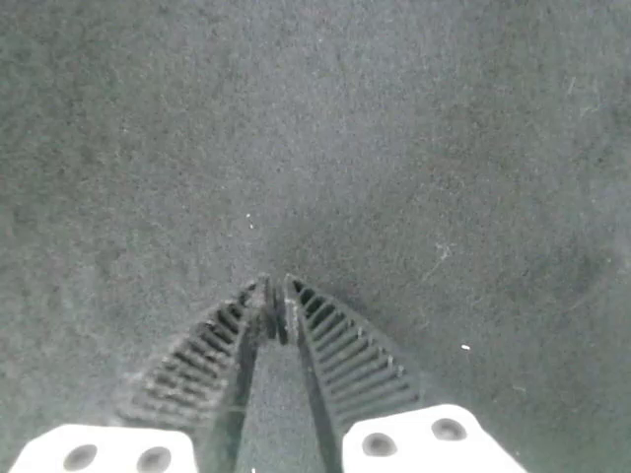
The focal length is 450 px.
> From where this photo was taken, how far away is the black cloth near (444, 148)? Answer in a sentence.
The black cloth near (444, 148) has a depth from the camera of 13.4 cm.
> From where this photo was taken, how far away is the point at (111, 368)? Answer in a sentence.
The point at (111, 368) has a depth from the camera of 12.9 cm.
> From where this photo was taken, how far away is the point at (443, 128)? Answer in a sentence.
The point at (443, 128) has a depth from the camera of 13.3 cm.
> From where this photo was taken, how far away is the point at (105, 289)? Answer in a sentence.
The point at (105, 289) has a depth from the camera of 12.7 cm.
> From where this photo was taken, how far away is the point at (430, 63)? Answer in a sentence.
The point at (430, 63) has a depth from the camera of 13.2 cm.
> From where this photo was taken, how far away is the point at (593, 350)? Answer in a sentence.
The point at (593, 350) has a depth from the camera of 14.2 cm.
